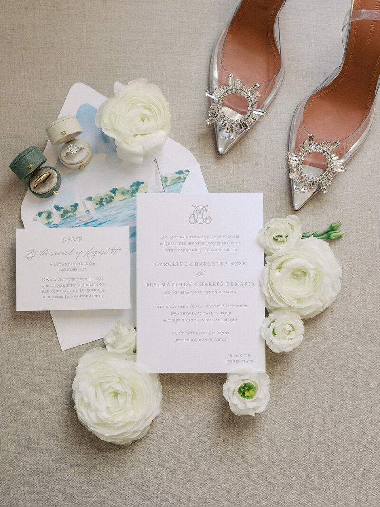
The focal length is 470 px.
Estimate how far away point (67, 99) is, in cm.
46.6
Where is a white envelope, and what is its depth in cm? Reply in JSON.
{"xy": [102, 184], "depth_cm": 46.1}
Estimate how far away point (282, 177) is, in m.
0.47
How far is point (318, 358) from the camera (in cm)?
45.4
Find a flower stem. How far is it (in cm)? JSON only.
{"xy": [327, 233], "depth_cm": 46.1}
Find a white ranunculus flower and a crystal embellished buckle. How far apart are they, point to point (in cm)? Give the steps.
White ranunculus flower: pixel (115, 396), depth ≈ 42.6 cm
Crystal embellished buckle: pixel (245, 118), depth ≈ 45.3 cm
Difference in the image plane ≈ 28.7 cm
Depth difference = 45.3 - 42.6 = 2.7 cm
Straight-line distance = √(difference in the image plane² + depth difference²) = √(28.7² + 2.7²) = 28.8 cm
